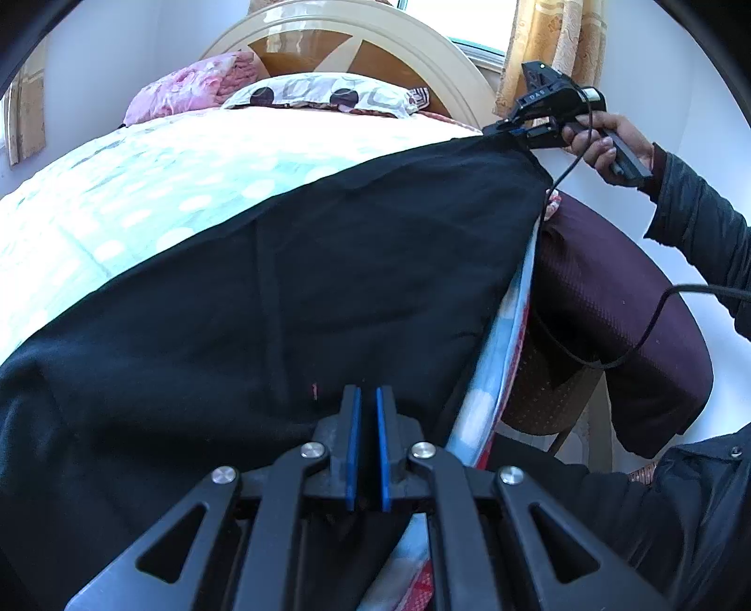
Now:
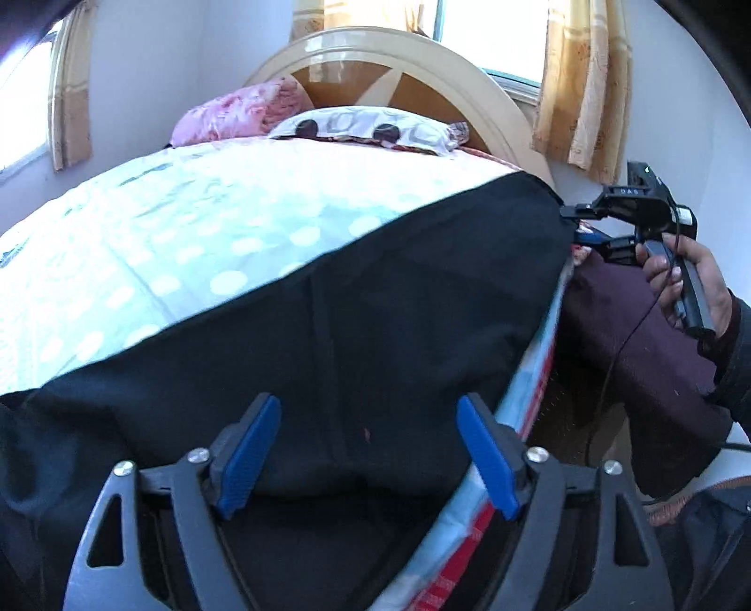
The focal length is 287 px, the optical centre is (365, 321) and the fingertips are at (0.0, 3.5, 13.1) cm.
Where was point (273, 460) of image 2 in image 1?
[207, 417]
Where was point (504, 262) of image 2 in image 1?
[472, 207]
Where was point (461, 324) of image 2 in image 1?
[428, 269]
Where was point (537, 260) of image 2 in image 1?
[510, 208]
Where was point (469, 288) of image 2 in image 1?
[435, 232]
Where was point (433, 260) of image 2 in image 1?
[394, 203]
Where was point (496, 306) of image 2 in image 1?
[466, 250]
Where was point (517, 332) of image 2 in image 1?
[493, 279]
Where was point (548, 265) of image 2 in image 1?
[522, 214]
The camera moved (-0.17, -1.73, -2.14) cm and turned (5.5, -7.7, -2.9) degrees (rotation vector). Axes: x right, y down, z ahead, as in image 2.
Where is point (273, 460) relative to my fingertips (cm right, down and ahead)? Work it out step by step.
In image 1: (207, 417)
Lens distortion: too large to triangulate
Depth by eye ≈ 12.1 cm
Right of the camera ≈ -4.4 cm
Down from the camera ≈ 6.7 cm
Offset = (right, down, depth) − fingertips = (-4.4, 6.7, 12.1) − (0.0, 3.5, 13.1) = (-4.4, 3.2, -1.0) cm
If I closed now, would that point be between the fingertips? no
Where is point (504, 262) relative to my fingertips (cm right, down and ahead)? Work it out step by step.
In image 1: (472, 207)
Lens distortion: too large to triangulate
Depth by eye ≈ 22.5 cm
Right of the camera ≈ 12.1 cm
Down from the camera ≈ -5.1 cm
Offset = (right, down, depth) − fingertips = (12.1, -5.1, 22.5) − (0.0, 3.5, 13.1) = (12.1, -8.6, 9.4) cm
If I closed now, would that point be between the fingertips? no
